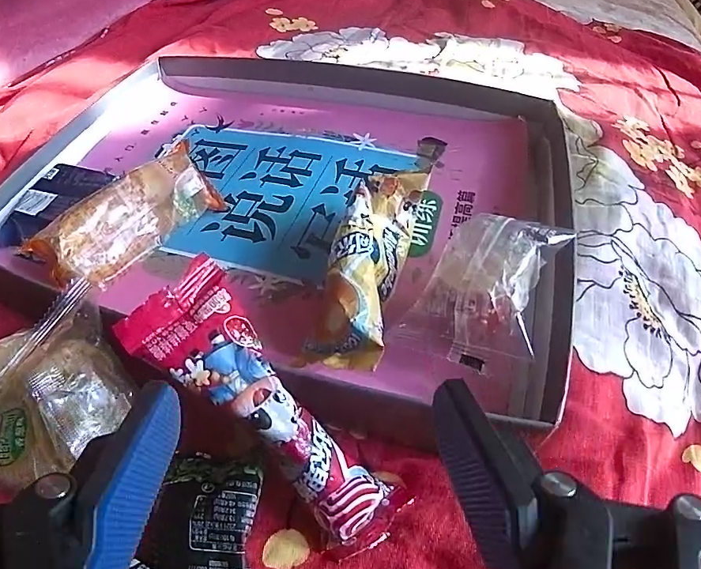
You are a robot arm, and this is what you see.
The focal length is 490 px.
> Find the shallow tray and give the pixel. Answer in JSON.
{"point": [547, 343]}
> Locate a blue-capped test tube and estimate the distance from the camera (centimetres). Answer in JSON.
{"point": null, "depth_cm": null}
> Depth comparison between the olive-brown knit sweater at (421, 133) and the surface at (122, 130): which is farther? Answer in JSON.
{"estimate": null}
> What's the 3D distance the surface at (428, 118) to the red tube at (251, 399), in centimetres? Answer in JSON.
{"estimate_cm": 24}
